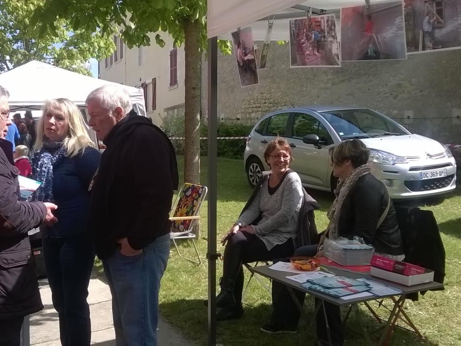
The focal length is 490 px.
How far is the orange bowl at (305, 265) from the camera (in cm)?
310.0
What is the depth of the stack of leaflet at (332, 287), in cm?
272.1
